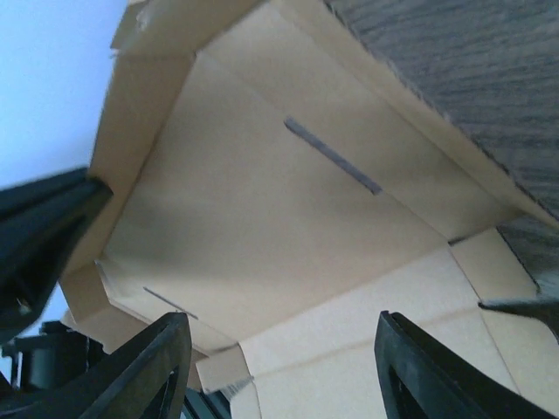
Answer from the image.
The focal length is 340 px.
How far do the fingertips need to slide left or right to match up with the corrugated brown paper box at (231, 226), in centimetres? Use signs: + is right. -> -2.7
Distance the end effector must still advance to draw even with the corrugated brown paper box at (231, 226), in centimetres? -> 9.0
